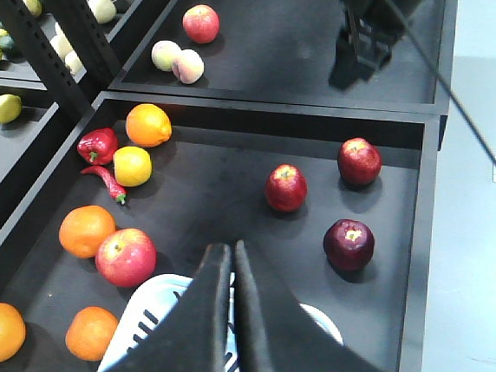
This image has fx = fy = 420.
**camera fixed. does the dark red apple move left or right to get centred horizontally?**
left

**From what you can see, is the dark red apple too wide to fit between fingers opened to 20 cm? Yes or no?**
No.

